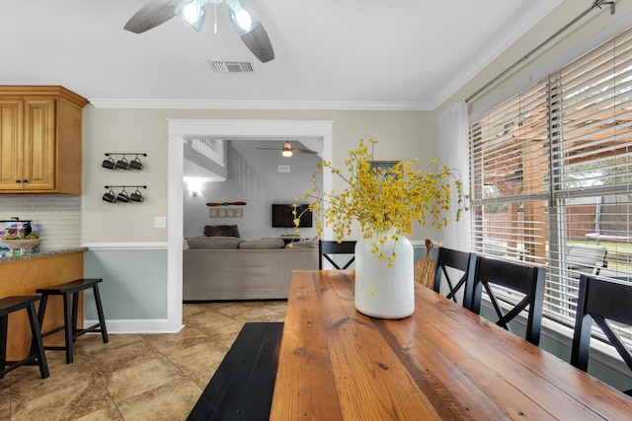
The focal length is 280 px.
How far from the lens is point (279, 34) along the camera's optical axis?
1.88 metres

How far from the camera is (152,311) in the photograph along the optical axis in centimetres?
293

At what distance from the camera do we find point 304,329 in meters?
0.98

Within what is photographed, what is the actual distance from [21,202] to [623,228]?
189 inches

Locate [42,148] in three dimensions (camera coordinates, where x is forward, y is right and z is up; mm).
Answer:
(2629, -2524, 575)

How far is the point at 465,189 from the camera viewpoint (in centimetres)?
235

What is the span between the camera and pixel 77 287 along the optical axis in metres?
2.41

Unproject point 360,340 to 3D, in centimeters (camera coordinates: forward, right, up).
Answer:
(90, 14, -41)

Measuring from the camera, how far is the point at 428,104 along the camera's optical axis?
304 centimetres

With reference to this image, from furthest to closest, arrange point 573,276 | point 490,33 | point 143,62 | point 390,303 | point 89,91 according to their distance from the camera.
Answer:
1. point 89,91
2. point 143,62
3. point 490,33
4. point 573,276
5. point 390,303

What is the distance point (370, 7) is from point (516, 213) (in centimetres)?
161

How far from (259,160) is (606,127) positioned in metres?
7.56

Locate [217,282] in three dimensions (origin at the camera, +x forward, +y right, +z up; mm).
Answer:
(3752, -1296, -951)

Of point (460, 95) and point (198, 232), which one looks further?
point (198, 232)

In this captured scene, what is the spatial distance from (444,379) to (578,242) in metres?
1.34

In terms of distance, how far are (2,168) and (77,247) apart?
942 mm

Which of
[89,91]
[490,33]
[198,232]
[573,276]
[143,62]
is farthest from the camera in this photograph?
[198,232]

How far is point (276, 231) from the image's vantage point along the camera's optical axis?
8023 mm

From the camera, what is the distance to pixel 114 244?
2928 mm

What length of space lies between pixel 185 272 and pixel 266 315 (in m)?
1.27

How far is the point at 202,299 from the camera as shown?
3.76 metres

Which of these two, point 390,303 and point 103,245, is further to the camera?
point 103,245
